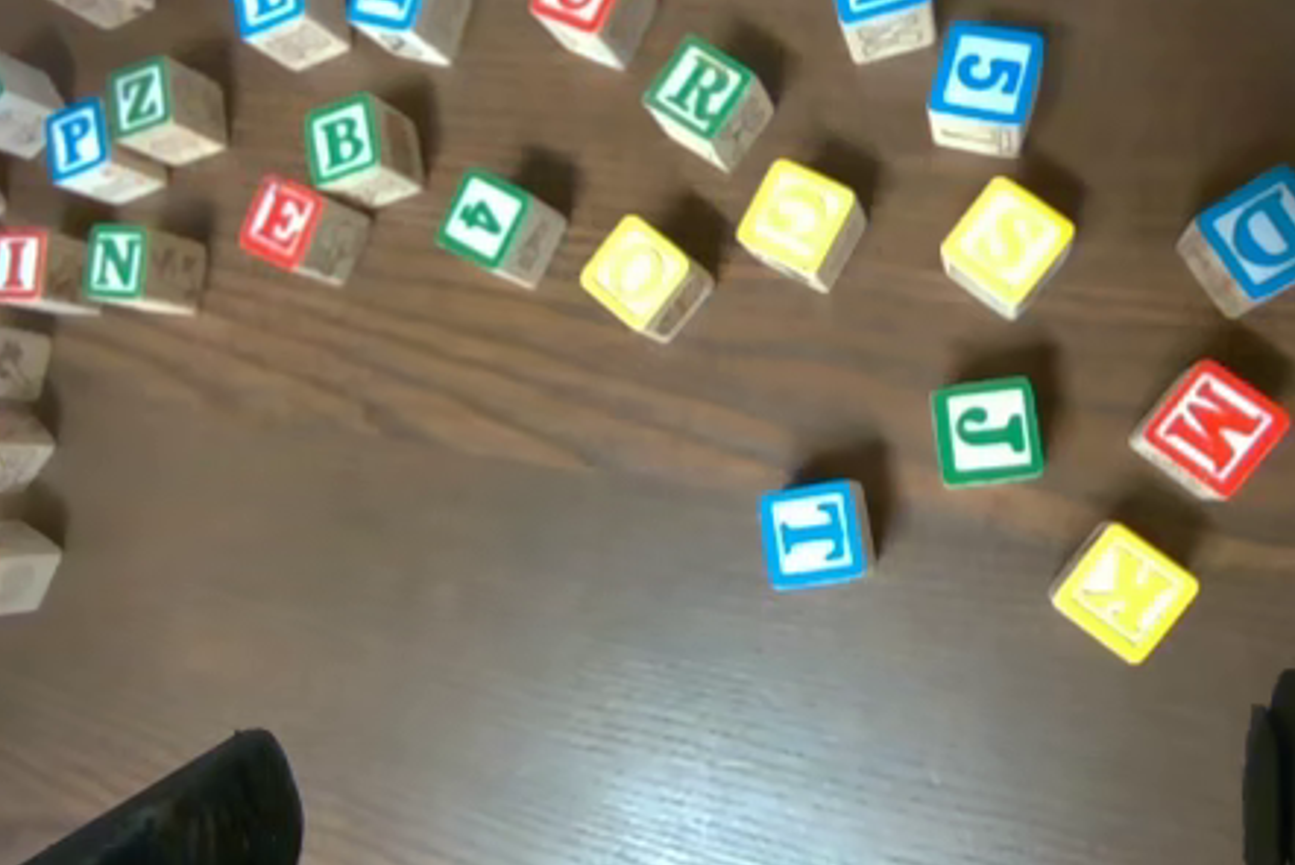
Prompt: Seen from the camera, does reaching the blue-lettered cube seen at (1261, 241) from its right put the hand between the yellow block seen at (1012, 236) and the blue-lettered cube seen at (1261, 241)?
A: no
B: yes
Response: A

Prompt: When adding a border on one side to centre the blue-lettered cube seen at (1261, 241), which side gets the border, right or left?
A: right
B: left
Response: A

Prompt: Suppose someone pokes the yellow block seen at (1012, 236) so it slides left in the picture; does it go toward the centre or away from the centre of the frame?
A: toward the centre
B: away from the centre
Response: A

